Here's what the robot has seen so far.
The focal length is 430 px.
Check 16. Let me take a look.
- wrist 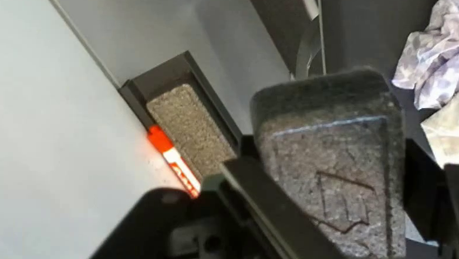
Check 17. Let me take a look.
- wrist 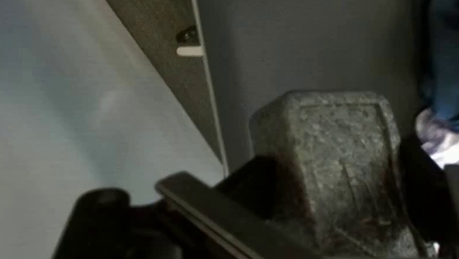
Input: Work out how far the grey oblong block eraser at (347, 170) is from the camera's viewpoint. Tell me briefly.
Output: Close to 133 mm.
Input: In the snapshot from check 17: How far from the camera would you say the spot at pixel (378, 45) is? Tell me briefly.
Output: Roughly 326 mm.
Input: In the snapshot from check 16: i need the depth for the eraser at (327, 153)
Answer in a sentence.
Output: The depth is 134 mm.
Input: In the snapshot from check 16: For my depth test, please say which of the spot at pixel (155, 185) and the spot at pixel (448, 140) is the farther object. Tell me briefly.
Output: The spot at pixel (448, 140), I'd say.
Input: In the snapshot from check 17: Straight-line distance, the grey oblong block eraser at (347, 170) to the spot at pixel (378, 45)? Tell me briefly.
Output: Around 223 mm, point to point.
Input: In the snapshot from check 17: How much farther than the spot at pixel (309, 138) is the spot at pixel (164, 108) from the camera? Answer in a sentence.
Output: It's 899 mm farther away.
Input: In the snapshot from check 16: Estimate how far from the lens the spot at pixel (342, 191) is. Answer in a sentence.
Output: The camera is 139 mm from the spot at pixel (342, 191).
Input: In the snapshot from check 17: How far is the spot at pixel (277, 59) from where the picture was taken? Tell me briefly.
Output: 326 mm or so.
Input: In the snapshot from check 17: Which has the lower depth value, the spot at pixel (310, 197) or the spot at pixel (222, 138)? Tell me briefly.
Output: Going with the spot at pixel (310, 197).
